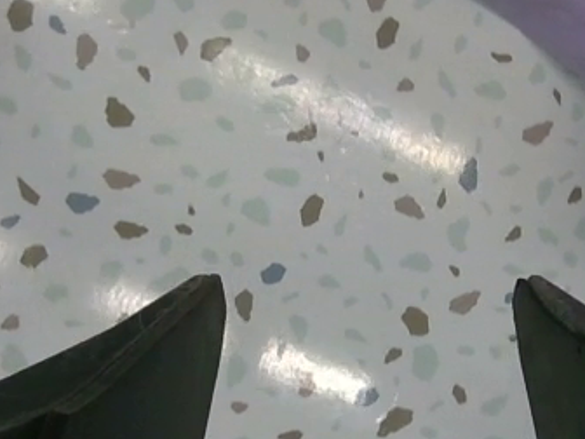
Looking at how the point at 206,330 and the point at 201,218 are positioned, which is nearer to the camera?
the point at 206,330

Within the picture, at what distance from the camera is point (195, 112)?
420 mm

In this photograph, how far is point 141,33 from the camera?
0.415 m

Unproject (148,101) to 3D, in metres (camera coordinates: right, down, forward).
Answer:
(-0.084, -0.070, 0.418)

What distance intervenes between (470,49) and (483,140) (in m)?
0.058

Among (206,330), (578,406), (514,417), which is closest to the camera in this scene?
(578,406)

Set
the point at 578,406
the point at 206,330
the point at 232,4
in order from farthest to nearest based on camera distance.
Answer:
1. the point at 232,4
2. the point at 206,330
3. the point at 578,406

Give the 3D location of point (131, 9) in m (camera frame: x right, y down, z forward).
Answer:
(-0.094, -0.124, 0.413)

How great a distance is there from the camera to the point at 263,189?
1.397ft

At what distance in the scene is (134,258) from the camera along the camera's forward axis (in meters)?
0.426

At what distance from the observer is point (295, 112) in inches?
16.62

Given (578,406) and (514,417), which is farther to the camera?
(514,417)

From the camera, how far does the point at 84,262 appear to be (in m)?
0.425

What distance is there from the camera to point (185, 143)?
421 millimetres

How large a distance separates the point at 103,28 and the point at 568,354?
370 mm

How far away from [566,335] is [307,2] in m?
0.348

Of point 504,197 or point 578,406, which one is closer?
point 578,406

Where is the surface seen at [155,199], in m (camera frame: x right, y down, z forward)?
(-0.081, -0.012, 0.424)

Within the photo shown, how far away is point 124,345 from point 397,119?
343 millimetres

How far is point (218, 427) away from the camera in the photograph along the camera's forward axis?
0.438 metres

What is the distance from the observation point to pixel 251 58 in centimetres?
41.8

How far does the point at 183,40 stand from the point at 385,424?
271mm

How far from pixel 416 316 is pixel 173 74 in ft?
0.698
